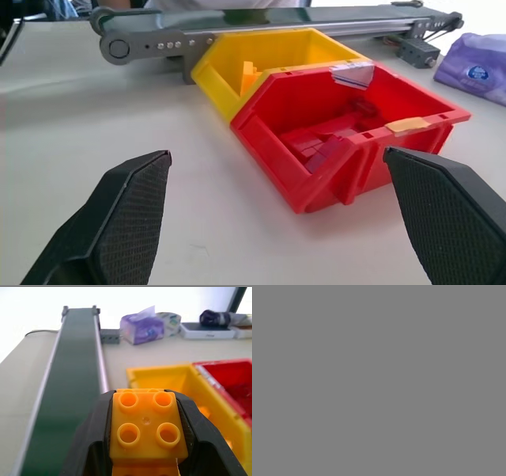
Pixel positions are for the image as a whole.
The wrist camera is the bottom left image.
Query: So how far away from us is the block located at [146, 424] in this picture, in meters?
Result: 0.072
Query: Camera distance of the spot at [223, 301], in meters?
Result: 0.817
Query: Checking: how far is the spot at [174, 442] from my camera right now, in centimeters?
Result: 6.4
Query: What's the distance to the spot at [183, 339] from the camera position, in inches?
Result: 21.3
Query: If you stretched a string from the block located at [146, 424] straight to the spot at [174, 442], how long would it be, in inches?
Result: 0.5
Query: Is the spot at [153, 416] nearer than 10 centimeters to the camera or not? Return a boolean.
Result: true
